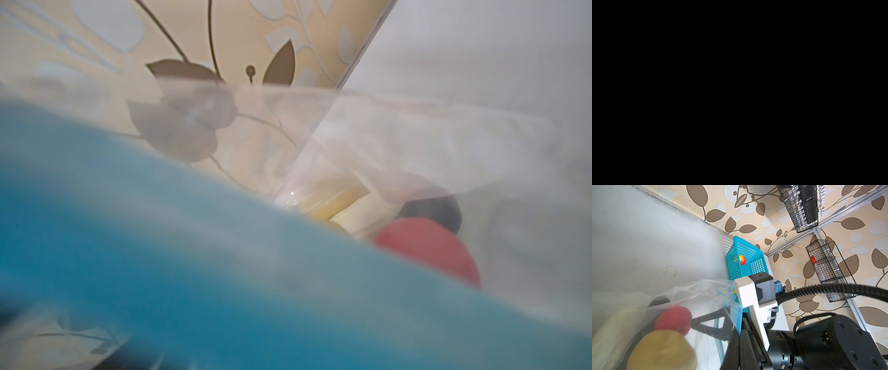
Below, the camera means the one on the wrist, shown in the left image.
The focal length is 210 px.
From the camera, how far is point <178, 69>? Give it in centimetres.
The depth is 30.8 cm.
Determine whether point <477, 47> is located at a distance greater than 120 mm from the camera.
Yes
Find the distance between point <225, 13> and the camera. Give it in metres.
Roughly 0.311 m.
